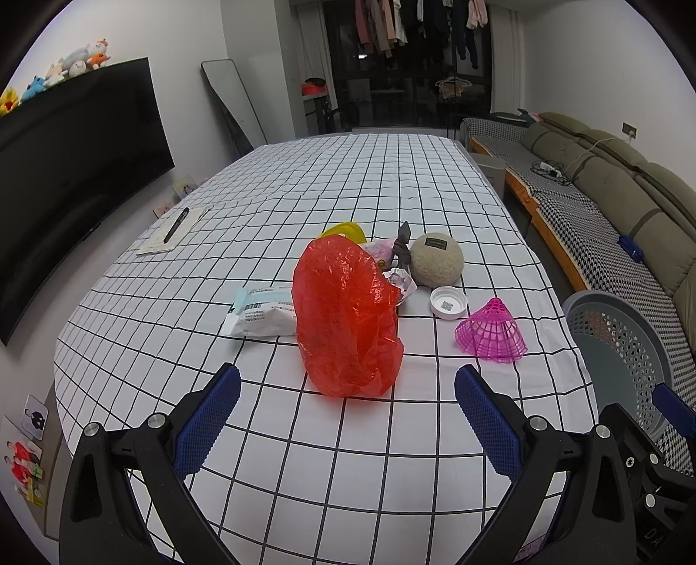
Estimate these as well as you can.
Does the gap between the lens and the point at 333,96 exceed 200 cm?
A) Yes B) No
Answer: A)
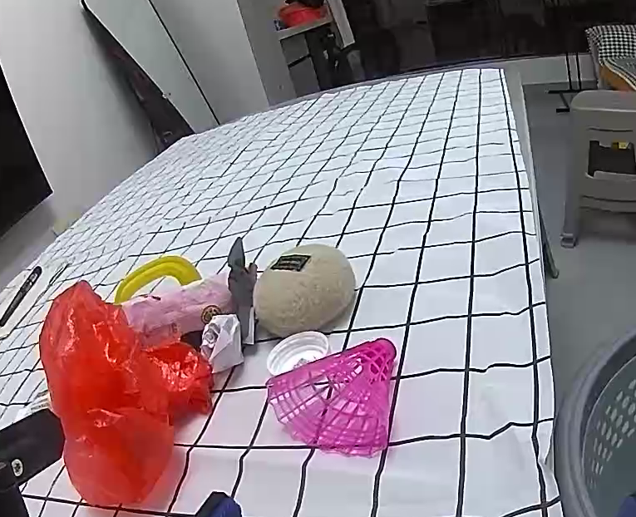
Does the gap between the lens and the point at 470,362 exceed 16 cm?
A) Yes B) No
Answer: A)
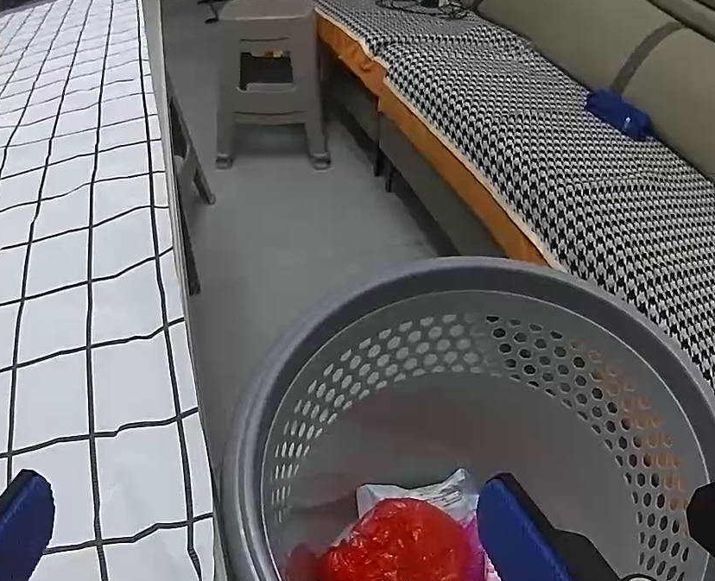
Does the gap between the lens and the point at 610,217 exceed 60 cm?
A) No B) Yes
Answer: B)
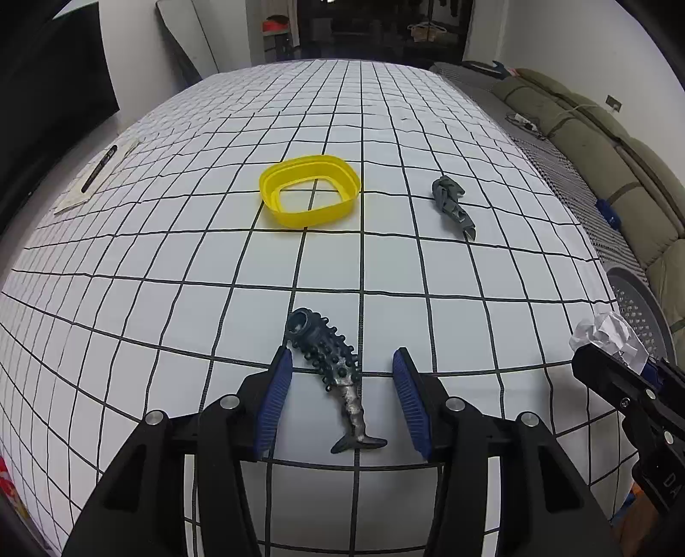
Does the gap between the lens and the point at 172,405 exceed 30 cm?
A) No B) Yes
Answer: A)
